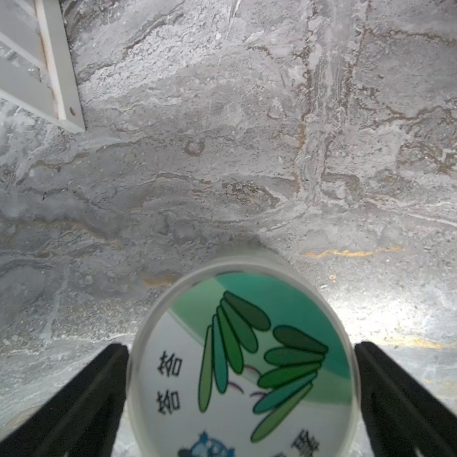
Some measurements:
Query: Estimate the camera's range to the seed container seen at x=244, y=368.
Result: 9 centimetres
